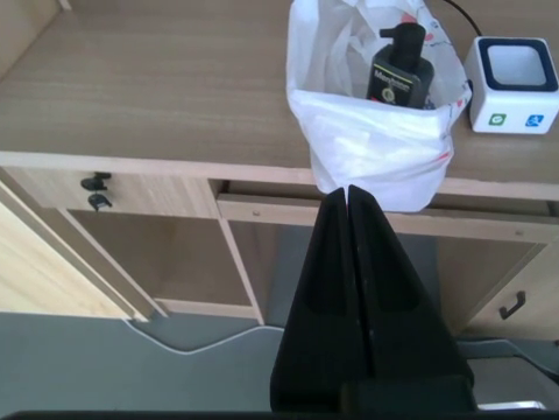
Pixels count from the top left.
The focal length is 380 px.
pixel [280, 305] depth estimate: 105.1 cm
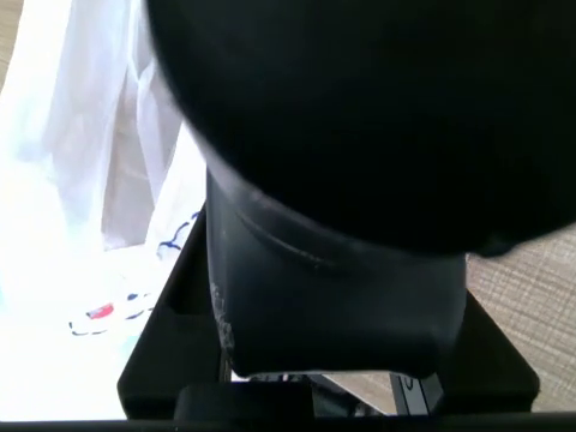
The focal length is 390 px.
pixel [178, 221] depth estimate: 20.1 cm
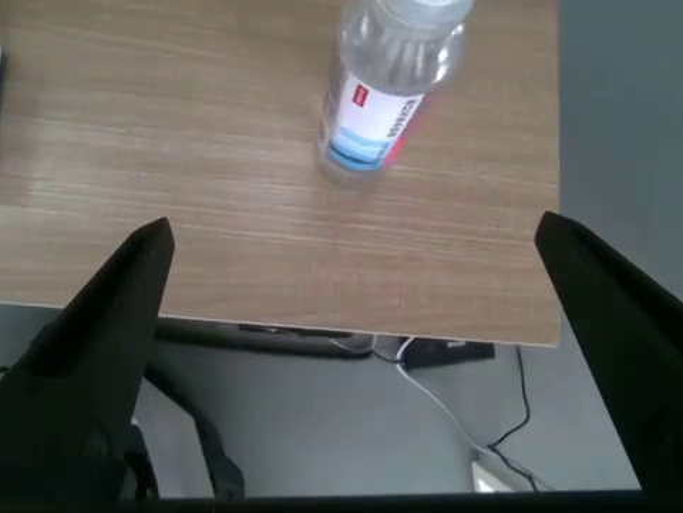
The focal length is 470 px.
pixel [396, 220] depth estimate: 35.8 cm
